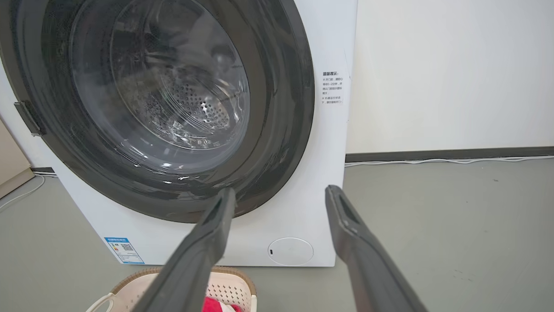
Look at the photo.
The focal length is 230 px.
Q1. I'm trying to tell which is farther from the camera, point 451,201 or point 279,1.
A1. Point 451,201.

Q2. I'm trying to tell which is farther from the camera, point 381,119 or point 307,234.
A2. Point 381,119.

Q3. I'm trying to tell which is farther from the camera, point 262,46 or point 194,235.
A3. Point 262,46.

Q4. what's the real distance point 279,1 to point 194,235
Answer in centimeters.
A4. Approximately 29.7 cm.

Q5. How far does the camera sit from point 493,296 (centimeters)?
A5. Approximately 50.3 cm.

